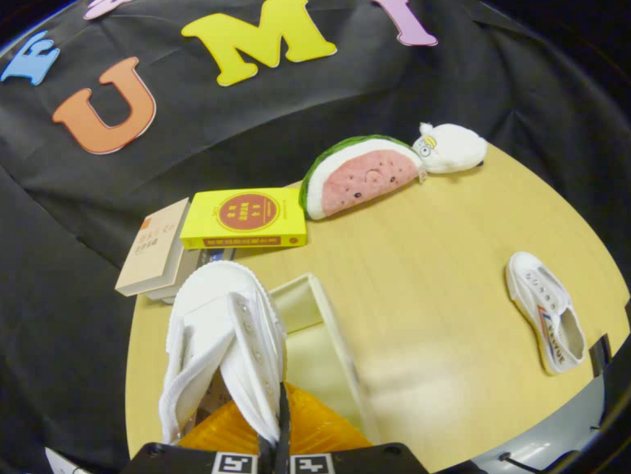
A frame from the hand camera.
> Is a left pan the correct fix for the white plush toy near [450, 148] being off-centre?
no
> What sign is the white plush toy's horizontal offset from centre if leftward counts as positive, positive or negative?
negative
